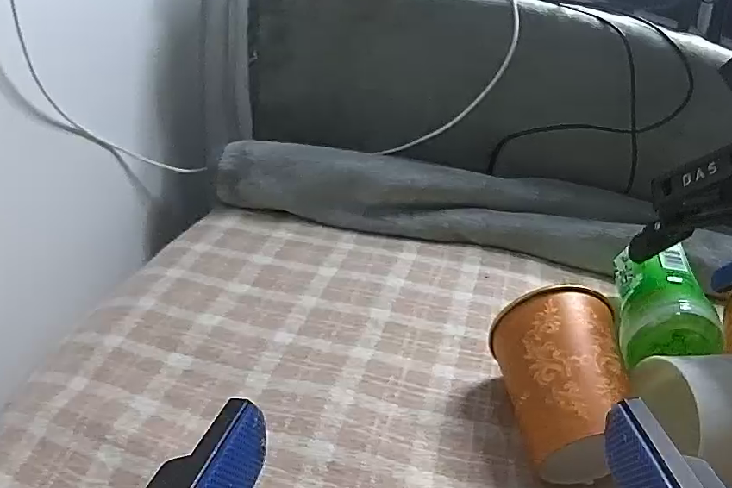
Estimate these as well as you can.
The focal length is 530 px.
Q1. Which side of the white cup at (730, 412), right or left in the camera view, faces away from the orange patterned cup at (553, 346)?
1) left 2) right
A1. 2)

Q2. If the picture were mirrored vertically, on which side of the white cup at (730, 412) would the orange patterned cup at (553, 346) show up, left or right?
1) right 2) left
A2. 2)

